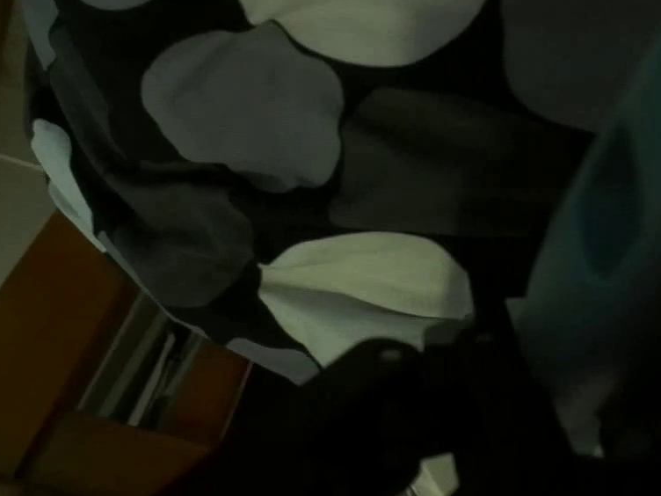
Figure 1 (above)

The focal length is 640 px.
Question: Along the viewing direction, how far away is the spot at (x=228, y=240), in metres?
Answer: 0.319

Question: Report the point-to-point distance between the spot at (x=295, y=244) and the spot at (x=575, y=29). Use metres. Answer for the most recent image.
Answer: 0.159

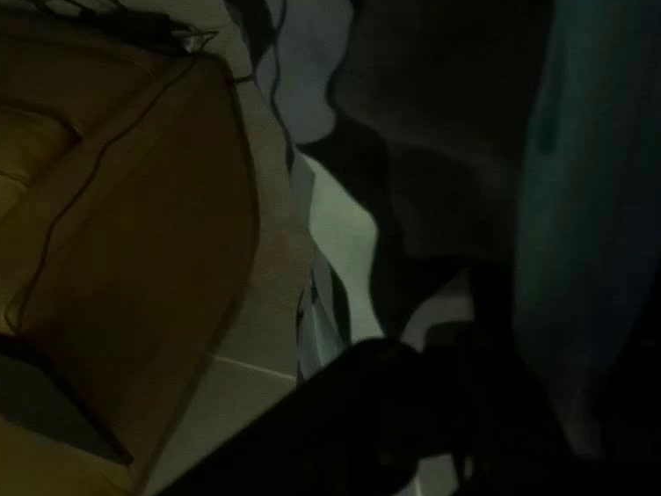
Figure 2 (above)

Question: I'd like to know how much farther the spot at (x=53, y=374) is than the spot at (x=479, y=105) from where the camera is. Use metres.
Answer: 0.727

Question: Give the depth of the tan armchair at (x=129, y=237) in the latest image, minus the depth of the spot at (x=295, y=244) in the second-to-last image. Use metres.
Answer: 0.673

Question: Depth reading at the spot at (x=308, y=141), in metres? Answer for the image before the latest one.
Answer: 0.271

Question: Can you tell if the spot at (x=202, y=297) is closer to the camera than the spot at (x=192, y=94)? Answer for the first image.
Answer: no

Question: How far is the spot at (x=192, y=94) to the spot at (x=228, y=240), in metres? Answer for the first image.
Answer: 0.077

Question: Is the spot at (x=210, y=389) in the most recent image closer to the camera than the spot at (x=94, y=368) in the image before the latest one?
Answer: no

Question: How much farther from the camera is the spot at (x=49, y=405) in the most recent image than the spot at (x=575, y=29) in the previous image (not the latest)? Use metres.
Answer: 0.738

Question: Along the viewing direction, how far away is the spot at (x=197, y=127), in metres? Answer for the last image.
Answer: 1.097

